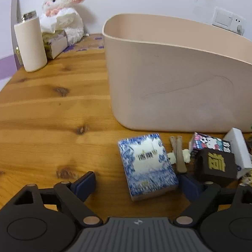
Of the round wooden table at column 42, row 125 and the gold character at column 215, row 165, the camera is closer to the gold character.
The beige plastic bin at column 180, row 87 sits 0.141 m from the camera.
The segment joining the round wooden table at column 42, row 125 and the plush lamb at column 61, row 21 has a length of 0.371 m.
